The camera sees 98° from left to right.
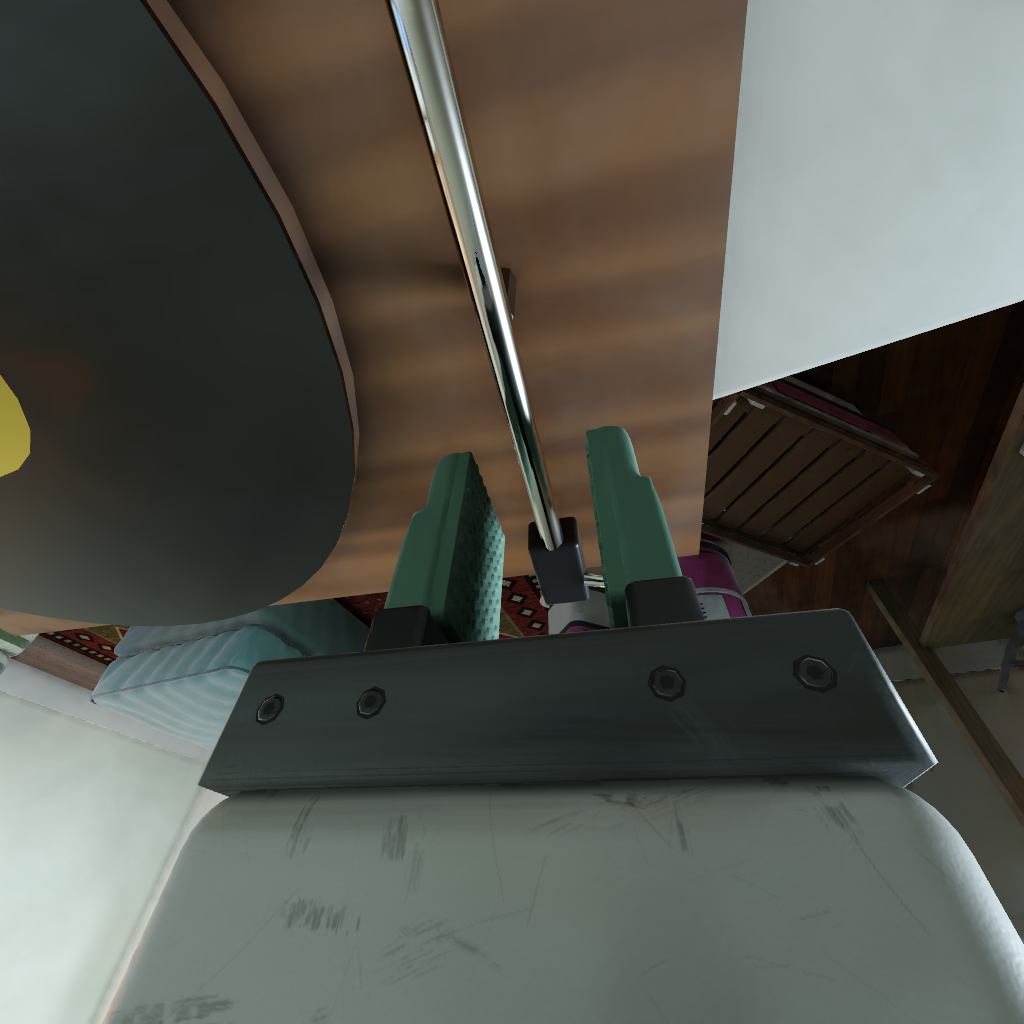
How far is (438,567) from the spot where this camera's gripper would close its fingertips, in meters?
0.049

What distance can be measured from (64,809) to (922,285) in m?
3.800

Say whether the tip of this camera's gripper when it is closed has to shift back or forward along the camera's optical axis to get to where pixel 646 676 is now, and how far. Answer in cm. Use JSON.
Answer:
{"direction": "back", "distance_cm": 7.1}

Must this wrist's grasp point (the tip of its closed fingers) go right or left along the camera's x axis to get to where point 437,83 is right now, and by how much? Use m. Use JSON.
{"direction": "left", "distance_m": 0.020}

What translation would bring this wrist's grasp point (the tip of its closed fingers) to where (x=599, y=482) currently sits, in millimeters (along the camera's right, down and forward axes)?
(11, 0, -32)

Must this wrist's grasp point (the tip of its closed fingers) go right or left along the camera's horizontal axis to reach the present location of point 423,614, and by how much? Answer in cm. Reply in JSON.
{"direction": "left", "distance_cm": 2.5}

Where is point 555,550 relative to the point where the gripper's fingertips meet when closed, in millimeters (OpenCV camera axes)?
(6, 20, 20)

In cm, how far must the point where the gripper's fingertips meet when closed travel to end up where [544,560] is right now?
3.3

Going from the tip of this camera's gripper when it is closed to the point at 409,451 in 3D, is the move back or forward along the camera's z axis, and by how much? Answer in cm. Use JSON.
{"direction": "forward", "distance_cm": 3.7}

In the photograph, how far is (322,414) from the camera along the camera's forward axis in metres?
0.137

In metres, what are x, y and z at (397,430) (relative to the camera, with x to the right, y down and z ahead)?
(-0.042, -0.030, 0.162)

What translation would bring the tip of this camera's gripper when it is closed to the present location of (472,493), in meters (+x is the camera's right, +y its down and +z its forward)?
(-0.019, 0.001, -0.015)

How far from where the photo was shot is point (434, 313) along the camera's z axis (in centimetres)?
13.2

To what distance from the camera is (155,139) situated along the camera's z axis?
0.299 feet

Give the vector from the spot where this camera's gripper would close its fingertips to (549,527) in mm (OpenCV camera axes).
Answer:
(4, 11, 12)

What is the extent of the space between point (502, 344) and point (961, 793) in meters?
2.441

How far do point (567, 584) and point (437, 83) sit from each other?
13.8cm

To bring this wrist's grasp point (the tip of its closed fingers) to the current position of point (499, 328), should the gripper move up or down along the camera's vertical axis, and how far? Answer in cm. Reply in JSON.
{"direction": "up", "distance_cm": 3.5}

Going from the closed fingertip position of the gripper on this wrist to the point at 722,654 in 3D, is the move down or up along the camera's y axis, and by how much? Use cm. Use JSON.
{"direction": "down", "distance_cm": 2.6}

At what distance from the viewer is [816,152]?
0.488 feet
